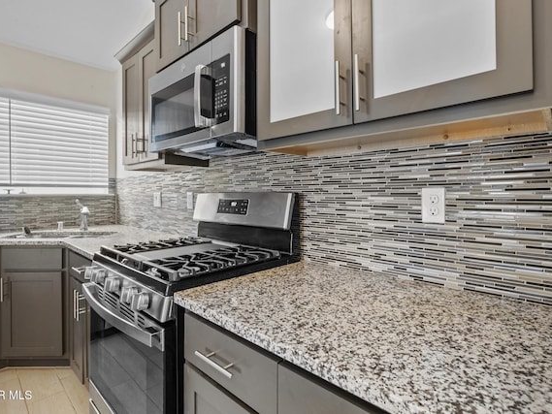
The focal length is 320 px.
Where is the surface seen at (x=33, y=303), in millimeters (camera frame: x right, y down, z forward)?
(-1683, 673, 2181)

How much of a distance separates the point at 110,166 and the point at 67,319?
165cm

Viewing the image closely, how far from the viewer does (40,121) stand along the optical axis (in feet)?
9.27

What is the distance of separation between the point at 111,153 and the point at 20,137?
75cm

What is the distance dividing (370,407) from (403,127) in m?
0.66

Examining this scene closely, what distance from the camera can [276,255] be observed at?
1442 millimetres

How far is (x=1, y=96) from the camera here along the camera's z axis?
2594mm

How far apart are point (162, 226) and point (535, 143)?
7.76 ft

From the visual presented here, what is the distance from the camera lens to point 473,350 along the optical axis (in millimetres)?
645

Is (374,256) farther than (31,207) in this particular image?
No

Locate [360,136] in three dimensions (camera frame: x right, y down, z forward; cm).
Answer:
(25, -21, 95)

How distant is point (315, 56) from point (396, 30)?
0.27 m

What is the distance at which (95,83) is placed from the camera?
3.15 metres

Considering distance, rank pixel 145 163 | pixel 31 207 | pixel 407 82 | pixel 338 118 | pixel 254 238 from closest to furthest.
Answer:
pixel 407 82 < pixel 338 118 < pixel 254 238 < pixel 145 163 < pixel 31 207

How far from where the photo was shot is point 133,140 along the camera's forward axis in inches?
85.8

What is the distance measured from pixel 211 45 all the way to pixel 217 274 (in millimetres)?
1007

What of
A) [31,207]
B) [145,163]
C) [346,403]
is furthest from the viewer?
[31,207]

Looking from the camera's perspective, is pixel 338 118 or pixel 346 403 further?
pixel 338 118

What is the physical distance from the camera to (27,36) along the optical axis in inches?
100

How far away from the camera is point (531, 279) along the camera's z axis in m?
0.92

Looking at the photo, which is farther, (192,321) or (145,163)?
(145,163)

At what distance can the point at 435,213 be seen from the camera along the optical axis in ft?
3.60

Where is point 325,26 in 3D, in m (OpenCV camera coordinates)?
(0.16, -0.57, 1.00)
